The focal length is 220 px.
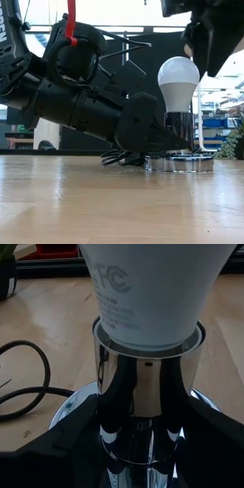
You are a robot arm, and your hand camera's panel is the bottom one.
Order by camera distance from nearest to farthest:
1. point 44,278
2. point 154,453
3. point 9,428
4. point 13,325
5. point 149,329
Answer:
point 149,329 < point 154,453 < point 9,428 < point 13,325 < point 44,278

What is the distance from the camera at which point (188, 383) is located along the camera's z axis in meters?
0.08

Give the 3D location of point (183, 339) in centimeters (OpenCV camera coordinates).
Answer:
(2.0, -0.9, 7.2)

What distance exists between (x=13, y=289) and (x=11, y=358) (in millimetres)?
176

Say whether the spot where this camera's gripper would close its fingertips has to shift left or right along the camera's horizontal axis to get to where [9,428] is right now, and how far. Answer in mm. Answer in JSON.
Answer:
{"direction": "left", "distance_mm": 87}

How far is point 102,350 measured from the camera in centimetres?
7.6

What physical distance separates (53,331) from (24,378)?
0.07 m

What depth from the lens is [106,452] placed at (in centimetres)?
9.9

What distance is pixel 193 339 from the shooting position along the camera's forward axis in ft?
0.25

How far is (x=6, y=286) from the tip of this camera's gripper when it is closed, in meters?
0.31

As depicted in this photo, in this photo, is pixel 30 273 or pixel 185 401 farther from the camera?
pixel 30 273

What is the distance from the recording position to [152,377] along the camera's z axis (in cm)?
7.4

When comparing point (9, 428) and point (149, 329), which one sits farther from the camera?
point (9, 428)

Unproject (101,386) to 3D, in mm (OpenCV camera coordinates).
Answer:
(-8, 8, 86)

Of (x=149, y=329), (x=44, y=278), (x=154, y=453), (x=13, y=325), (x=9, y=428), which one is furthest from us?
(x=44, y=278)

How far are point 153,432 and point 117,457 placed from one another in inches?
0.86

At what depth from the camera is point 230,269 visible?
1.325 feet

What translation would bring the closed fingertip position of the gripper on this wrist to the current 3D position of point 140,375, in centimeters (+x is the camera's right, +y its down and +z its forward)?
(-0.3, -1.7, -3.6)

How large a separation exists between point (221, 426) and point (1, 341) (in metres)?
0.23

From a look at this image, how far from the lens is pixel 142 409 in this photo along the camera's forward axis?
0.08 metres

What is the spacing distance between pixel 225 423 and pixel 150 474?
0.04m

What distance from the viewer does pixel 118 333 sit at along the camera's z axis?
2.79 inches

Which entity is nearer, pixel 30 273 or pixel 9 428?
pixel 9 428

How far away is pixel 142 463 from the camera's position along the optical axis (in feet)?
0.31

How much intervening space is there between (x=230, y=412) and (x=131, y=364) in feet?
0.38

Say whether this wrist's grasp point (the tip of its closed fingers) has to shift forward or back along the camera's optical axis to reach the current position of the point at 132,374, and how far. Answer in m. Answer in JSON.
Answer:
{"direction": "back", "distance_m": 0.035}

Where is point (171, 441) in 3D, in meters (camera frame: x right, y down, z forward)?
(0.021, 0.032, 0.094)
